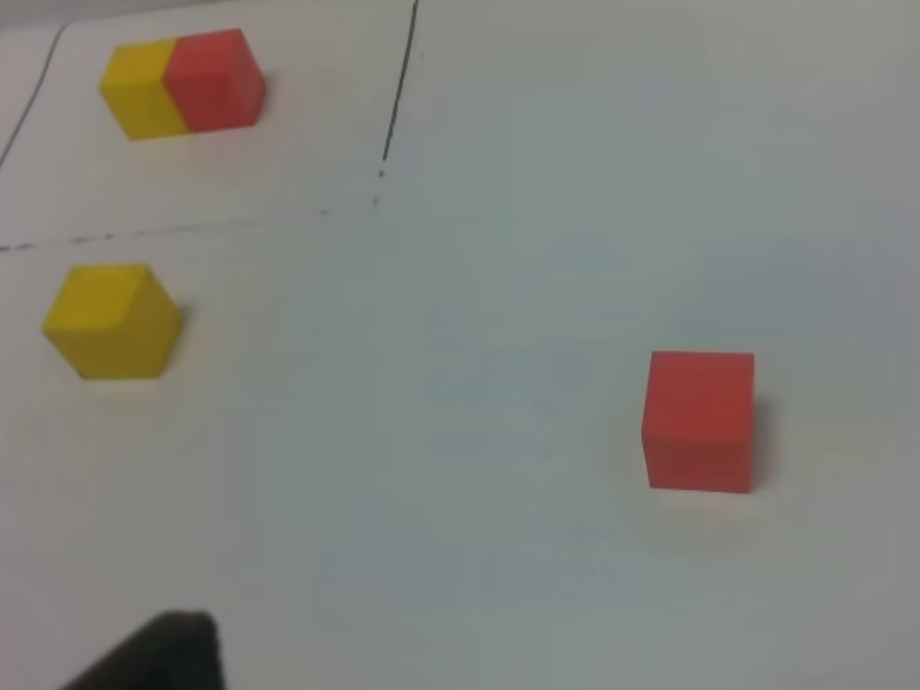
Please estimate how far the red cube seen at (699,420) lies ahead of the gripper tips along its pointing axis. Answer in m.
Approx. 0.240 m.
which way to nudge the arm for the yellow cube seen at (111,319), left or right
Hmm, left.
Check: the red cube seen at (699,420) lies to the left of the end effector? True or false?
False
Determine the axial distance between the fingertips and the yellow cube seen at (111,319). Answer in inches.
Around 13.6 in to go.
